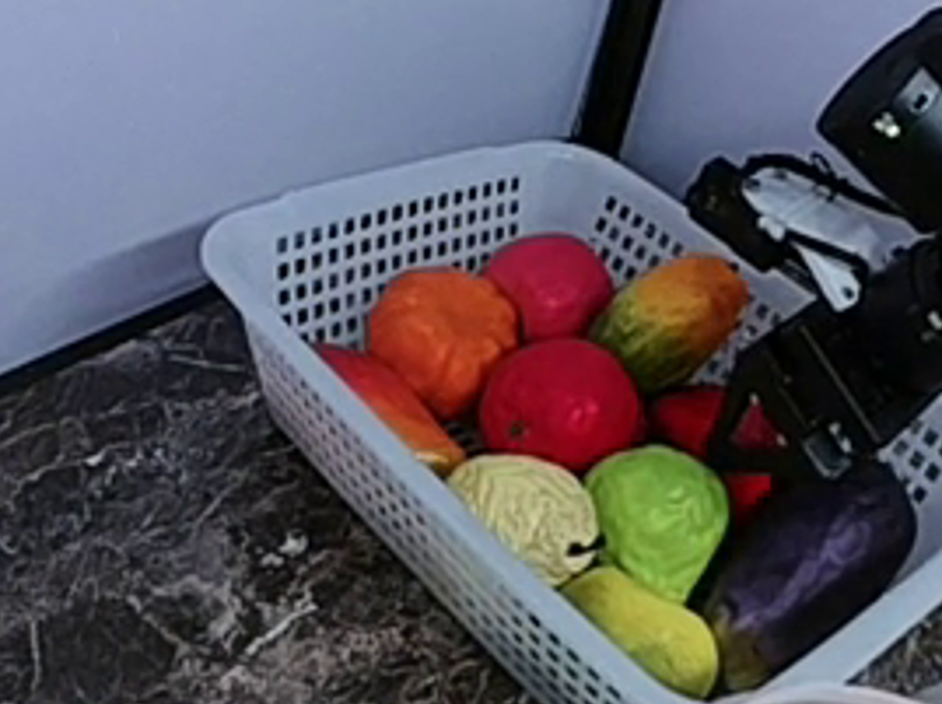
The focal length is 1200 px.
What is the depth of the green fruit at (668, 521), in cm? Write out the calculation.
True size ≈ 6.6 cm
Edge pixels: (588, 474), (714, 549)
Apparent size = √((714 − 588)² + (549 − 474)²) = 147 px
Distance from the camera = focal length × true size ÷ apparent size = 1200 × 6.6 ÷ 147 = 53.9 cm
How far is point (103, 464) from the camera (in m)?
0.55
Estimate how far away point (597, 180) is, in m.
0.69
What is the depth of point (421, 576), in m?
0.52
